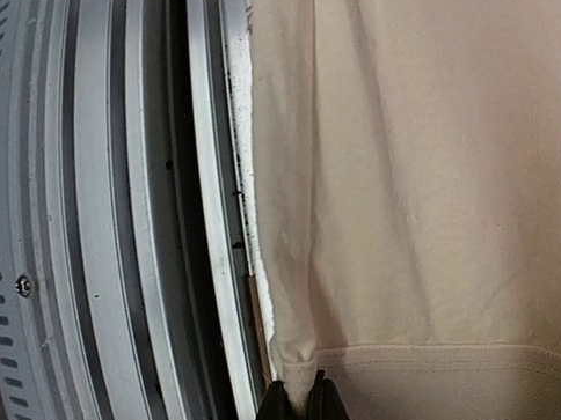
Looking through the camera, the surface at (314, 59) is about 0.105 m away.
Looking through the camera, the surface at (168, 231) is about 0.144 m away.
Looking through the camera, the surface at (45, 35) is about 0.160 m away.
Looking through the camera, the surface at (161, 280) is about 0.138 m away.
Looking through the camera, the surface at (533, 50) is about 0.096 m away.
